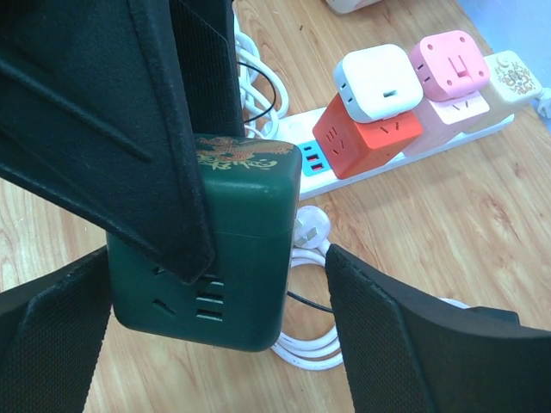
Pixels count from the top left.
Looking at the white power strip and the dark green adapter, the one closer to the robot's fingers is the dark green adapter.
